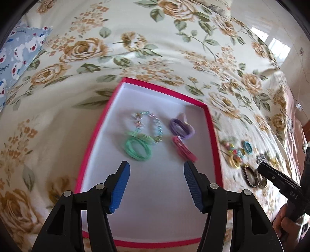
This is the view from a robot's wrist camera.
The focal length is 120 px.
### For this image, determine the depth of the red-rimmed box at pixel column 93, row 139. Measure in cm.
Roughly 14.7 cm

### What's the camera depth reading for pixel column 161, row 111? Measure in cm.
Roughly 25.0 cm

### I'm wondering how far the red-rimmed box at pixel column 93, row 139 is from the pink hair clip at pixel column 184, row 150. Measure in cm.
Roughly 14.9 cm

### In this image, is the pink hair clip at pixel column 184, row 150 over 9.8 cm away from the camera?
Yes

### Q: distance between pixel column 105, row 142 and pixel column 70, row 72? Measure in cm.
Roughly 27.6 cm

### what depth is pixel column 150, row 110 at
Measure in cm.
Roughly 24.2 cm

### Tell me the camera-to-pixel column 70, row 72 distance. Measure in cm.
Roughly 25.4 cm

